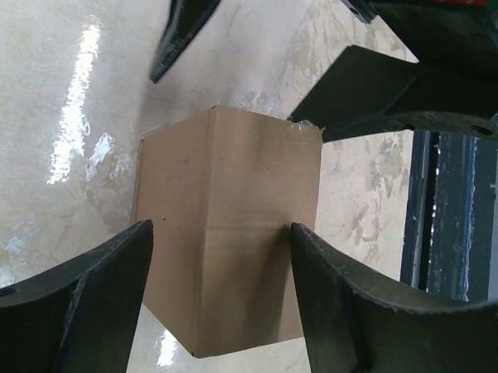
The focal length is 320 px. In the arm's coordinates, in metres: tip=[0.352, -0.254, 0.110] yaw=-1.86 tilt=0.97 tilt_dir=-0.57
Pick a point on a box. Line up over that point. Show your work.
Box: at (228, 176)
Going straight down, the gripper lands at: (220, 230)
Gap right in the picture ≈ -0.003 m
Gap up in the picture ≈ 0.023 m
Picture right, in the arm's axes = (cos(yaw), sin(yaw)) = (cos(-1.86), sin(-1.86)) = (-0.285, -0.958)
Picture up, in the arm's axes = (-sin(yaw), cos(yaw)) = (0.958, -0.285)
Move = gap right * picture right + gap up * picture up = -0.003 * (-0.285, -0.958) + 0.023 * (0.958, -0.285) = (0.023, -0.004) m
Goal = tip + move = (0.352, -0.254) + (0.023, -0.004) = (0.375, -0.258) m
Length of the move = sqrt(0.023^2 + (-0.004)^2) = 0.023 m
Already lined up (within 0.02 m)? 0.023 >= 0.02, so no
